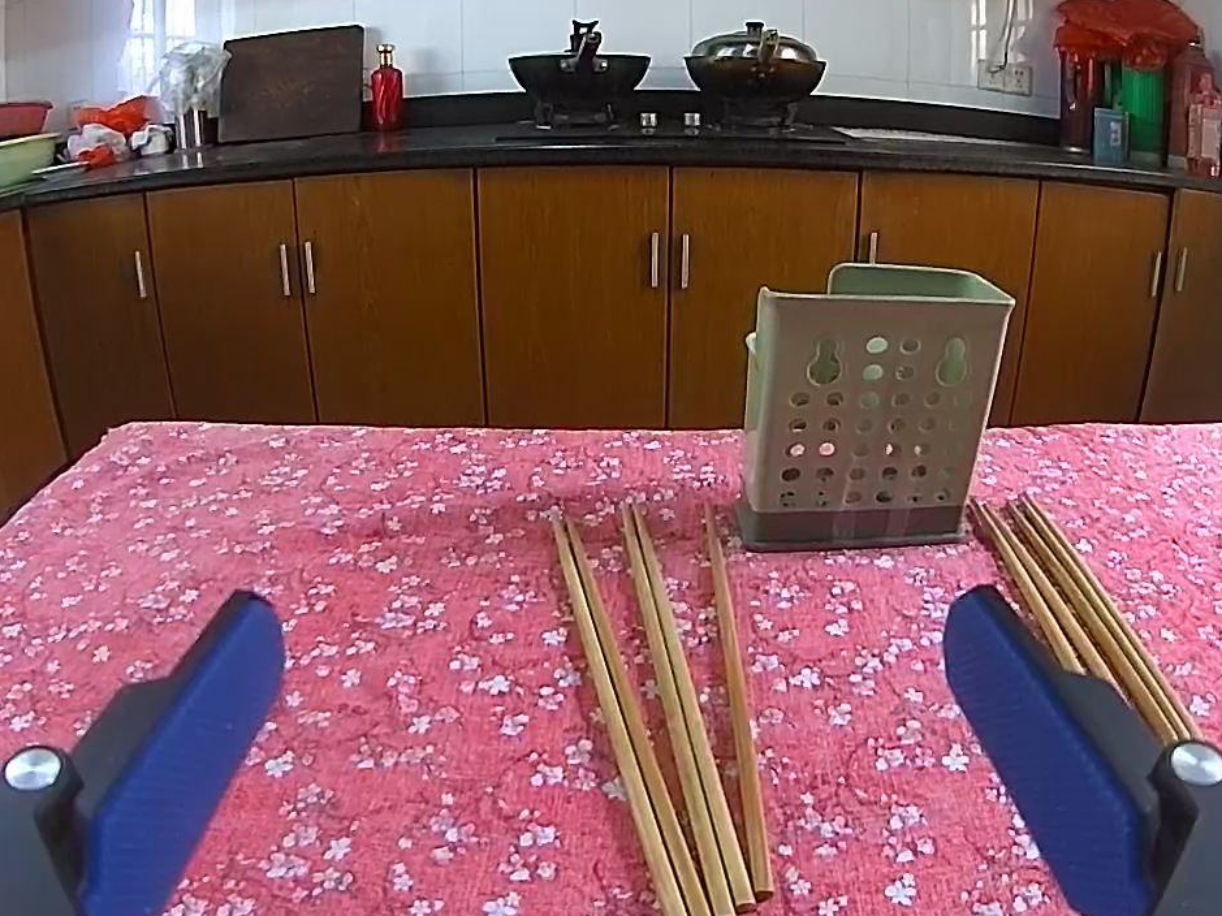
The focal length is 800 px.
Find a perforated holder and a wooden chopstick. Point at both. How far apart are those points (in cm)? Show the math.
Perforated holder: pixel (871, 377), depth ≈ 37.9 cm
Wooden chopstick: pixel (720, 577), depth ≈ 38.3 cm
Offset in the image plane ≈ 12.2 cm
Depth offset = 38.3 - 37.9 = 0.4 cm
Total distance = sqrt(offset in the image plane^2 + depth offset^2) = sqrt(12.2^2 + 0.4^2) = 12.2 cm
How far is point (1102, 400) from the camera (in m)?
1.65
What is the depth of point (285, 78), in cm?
186.5
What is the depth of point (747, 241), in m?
1.53
